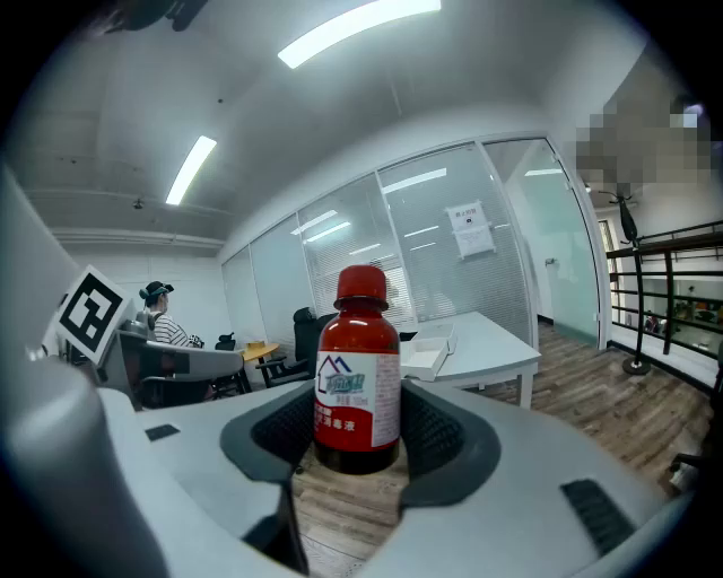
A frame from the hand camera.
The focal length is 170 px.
Input: distance from camera to the spot at (412,168)?
Output: about 1.44m
Input: Out of the spot at (233,303) and the spot at (391,164), which one is the farther away?
Output: the spot at (233,303)
Input: Figure out whether the spot at (264,296) or the spot at (513,321) is nearer the camera.
Output: the spot at (513,321)
Input: Say the depth of the spot at (501,184).
Output: about 1.14m
Input: Checking: how far is the spot at (489,276) from my camera right now?
Output: about 1.27m
